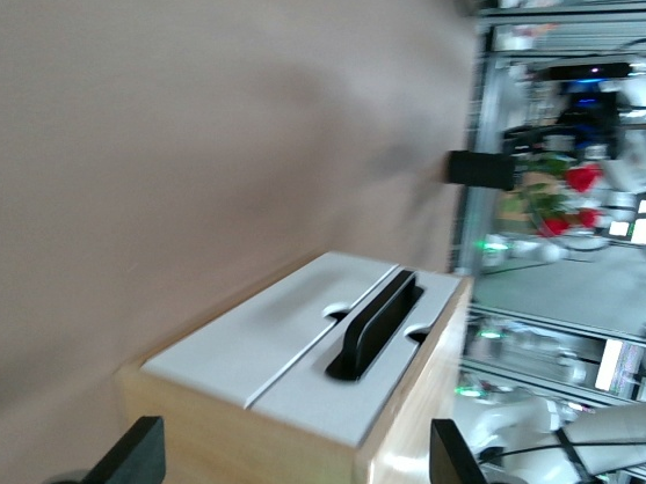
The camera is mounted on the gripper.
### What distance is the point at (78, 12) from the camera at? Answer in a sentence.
From where the picture was taken, the point at (78, 12) is about 27.8 centimeters away.

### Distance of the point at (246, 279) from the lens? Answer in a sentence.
The distance from the camera to the point at (246, 279) is 48.5 centimeters.

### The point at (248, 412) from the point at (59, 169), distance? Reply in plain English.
Straight-line distance, the point at (248, 412) to the point at (59, 169): 19.8 centimeters.

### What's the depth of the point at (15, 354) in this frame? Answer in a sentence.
In this image, the depth of the point at (15, 354) is roughly 27.2 centimeters.

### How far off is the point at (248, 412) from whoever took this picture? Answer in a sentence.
Along the camera's viewing axis, the point at (248, 412) is 30.1 centimeters out.

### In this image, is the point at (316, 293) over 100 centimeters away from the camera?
No.

